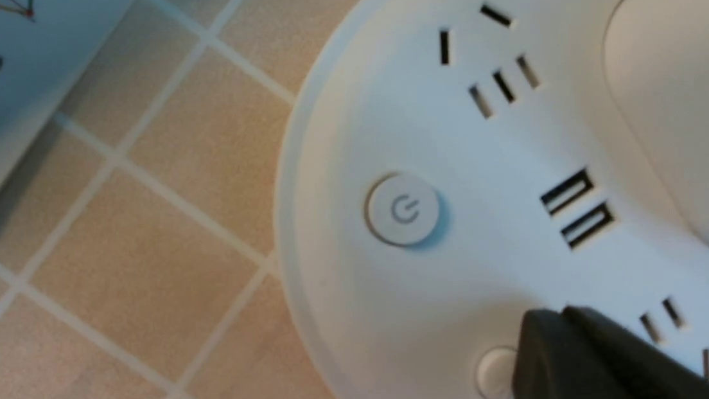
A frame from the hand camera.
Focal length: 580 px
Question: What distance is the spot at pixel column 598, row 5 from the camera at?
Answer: 5.2 in

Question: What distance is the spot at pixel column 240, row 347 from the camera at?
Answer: 5.9 in

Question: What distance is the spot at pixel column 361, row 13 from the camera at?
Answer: 5.1 in

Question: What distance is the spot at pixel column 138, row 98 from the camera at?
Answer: 5.9 in

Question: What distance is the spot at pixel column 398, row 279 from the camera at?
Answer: 4.9 in

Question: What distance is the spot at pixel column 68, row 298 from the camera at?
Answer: 5.7 in

